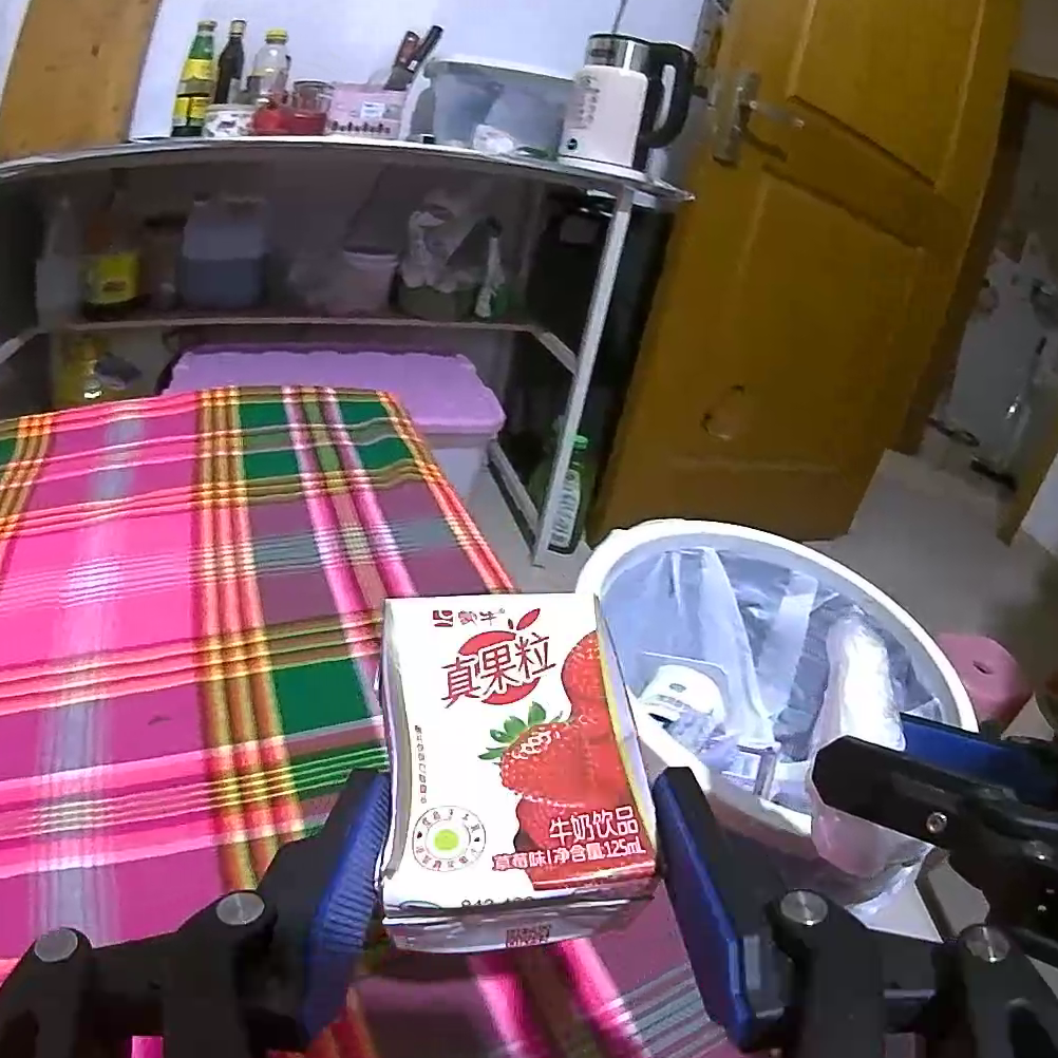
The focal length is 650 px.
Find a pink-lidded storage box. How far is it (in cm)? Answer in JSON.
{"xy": [440, 391], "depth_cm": 99.9}
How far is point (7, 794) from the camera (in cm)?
17.5
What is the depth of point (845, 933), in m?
0.069
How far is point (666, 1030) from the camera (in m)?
0.168
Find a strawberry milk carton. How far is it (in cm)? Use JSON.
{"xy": [523, 830], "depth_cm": 10.9}
